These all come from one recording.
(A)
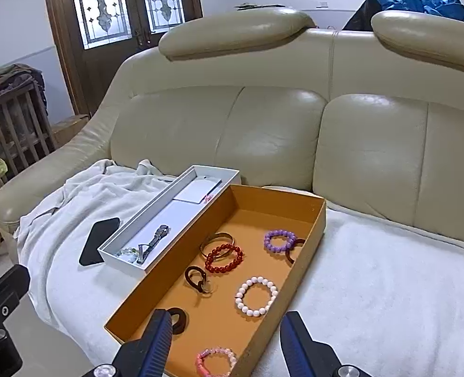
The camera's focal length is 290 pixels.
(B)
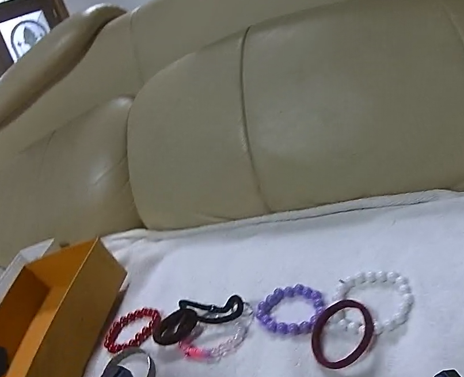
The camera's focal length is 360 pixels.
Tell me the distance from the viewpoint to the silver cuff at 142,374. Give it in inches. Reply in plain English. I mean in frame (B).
The silver cuff at 142,374 lies at roughly 10.9 inches from the camera.
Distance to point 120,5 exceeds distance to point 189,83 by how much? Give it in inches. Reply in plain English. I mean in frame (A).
The depth gap between point 189,83 and the farther point 120,5 is 70.5 inches.
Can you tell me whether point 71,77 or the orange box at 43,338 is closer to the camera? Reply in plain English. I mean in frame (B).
Between point 71,77 and the orange box at 43,338, the lens is nearest to the orange box at 43,338.
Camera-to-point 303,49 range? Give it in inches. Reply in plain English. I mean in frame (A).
The camera's distance to point 303,49 comes out to 29.4 inches.
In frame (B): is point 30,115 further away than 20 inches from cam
yes
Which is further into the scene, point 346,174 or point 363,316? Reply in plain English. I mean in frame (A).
Measured from the camera, the farther of point 346,174 and point 363,316 is point 346,174.
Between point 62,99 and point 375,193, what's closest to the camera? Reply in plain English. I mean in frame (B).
The nearer to the camera, of point 62,99 and point 375,193, is point 375,193.
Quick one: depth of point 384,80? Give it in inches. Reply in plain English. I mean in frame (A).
Relative to the camera, point 384,80 sits at a depth of 24.7 inches.
